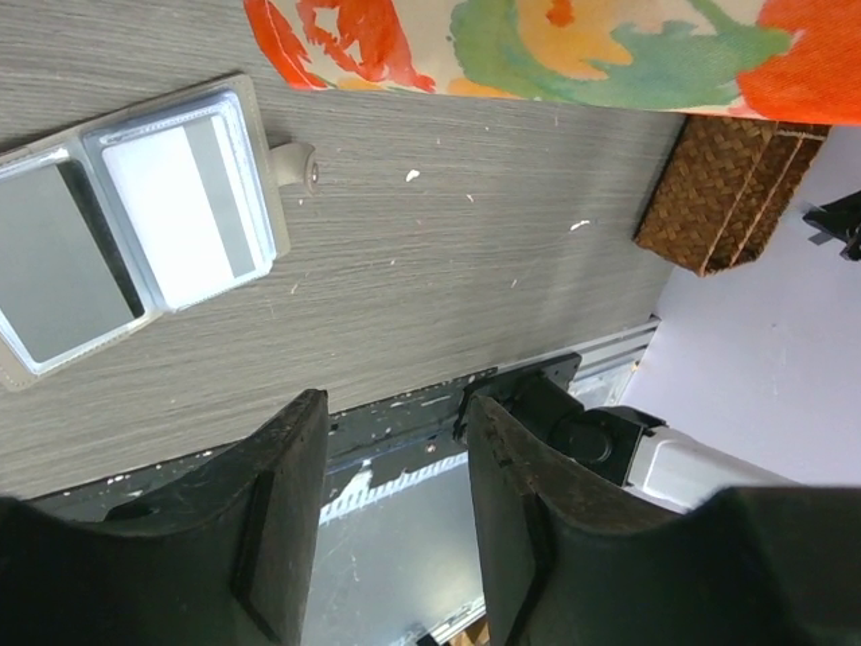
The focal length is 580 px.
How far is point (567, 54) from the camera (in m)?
0.114
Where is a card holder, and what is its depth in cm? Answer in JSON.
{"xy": [78, 236], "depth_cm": 25.3}
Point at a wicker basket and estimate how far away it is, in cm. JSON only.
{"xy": [739, 162], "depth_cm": 53.9}
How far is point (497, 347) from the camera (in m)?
0.569
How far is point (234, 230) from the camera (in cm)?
29.5
